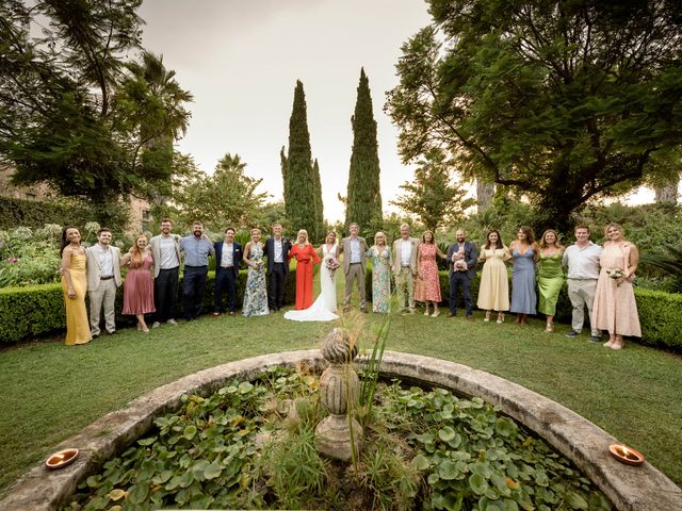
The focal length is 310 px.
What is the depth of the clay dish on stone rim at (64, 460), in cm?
178.0
